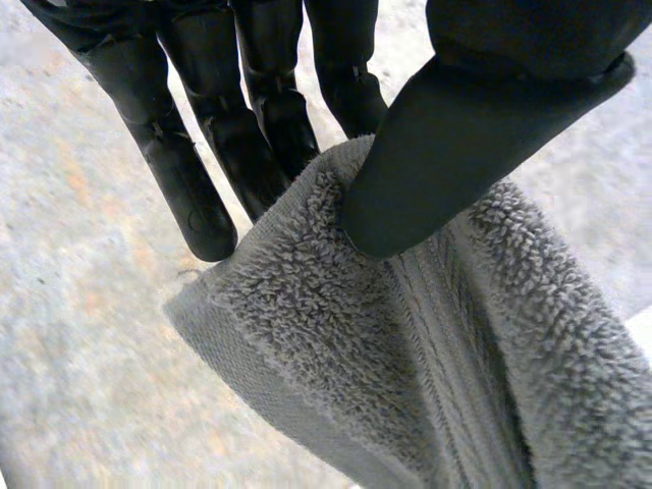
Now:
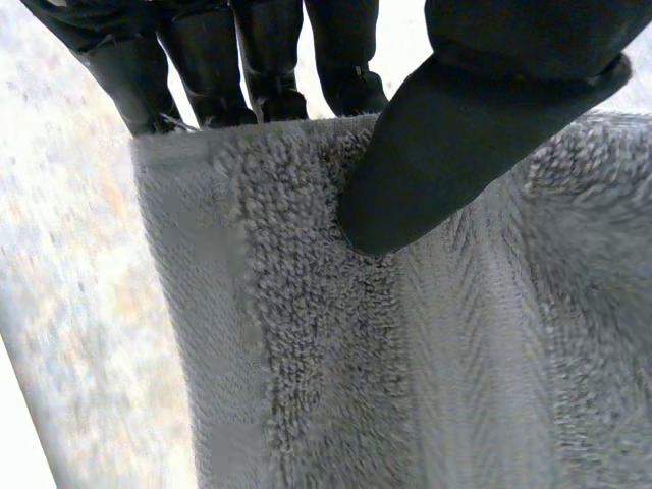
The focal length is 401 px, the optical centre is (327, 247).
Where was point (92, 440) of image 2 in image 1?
[50, 444]
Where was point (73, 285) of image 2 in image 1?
[32, 280]
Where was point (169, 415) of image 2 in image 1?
[134, 419]
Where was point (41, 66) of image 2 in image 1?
out of view
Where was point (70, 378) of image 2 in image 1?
[28, 379]
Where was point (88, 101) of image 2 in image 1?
[51, 75]
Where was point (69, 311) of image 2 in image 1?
[28, 307]
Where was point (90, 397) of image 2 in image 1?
[49, 400]
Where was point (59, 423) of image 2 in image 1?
[15, 426]
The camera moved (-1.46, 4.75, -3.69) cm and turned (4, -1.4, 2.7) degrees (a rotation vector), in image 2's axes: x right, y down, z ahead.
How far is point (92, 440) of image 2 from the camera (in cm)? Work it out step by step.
Same point in image 1: (50, 444)
Lens distortion: small
Corrected for the turn = (50, 444) rotated by (-4, 1.4, -2.7) degrees = (64, 490)
Disparity in y = 490 - 440 = 50 px
Pixels from centre = 490 - 247 = 243 px
Depth = (focal length × move down - pixels from centre × move ahead) / disparity = (401 × 4.75 - 243 × (-3.69)) / 50 = (1904.75 - (-896.67)) / 50 = 2801.42 / 50 = 56.0 cm
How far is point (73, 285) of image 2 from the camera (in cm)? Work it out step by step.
Same point in image 1: (32, 280)
Lens distortion: small
Corrected for the turn = (32, 280) rotated by (-4, 1.4, -2.7) degrees = (47, 321)
Disparity in y = 321 - 285 = 36 px
Pixels from centre = 321 - 247 = 74 px
Depth = (focal length × move down - pixels from centre × move ahead) / disparity = (401 × 4.75 - 74 × (-3.69)) / 36 = (1904.75 - (-273.06)) / 36 = 2177.81 / 36 = 60.5 cm
